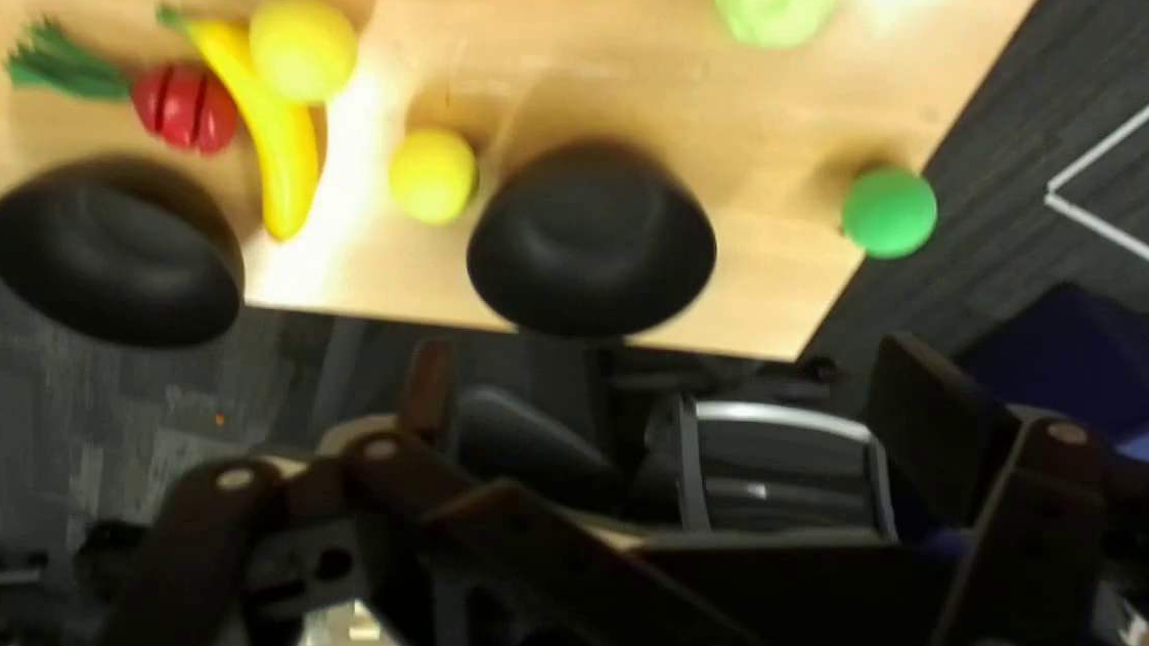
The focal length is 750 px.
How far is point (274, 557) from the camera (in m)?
0.099
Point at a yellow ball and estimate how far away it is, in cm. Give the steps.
Location: (435, 166)
Edge pixels: (432, 129), (432, 223)
Size in pixels = 223 − 129 = 94 px
True size ≈ 6.6 cm
Depth = focal length × true size / size in pixels = 750 × 6.6 / 94 = 52.7 cm
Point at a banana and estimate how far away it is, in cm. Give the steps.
Location: (280, 125)
Edge pixels: (210, 19), (309, 210)
Size in pixels = √((309 − 210)² + (210 − 19)²) = 215 px
True size ≈ 13.7 cm
Depth = focal length × true size / size in pixels = 750 × 13.7 / 215 = 47.8 cm
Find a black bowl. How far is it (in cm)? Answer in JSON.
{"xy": [594, 235], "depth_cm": 55.2}
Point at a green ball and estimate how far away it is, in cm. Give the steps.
Location: (890, 210)
Edge pixels: (843, 212), (936, 212)
Size in pixels = 936 − 843 = 93 px
True size ≈ 6.2 cm
Depth = focal length × true size / size in pixels = 750 × 6.2 / 93 = 50.0 cm
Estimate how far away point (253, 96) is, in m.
0.482
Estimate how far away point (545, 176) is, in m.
0.510
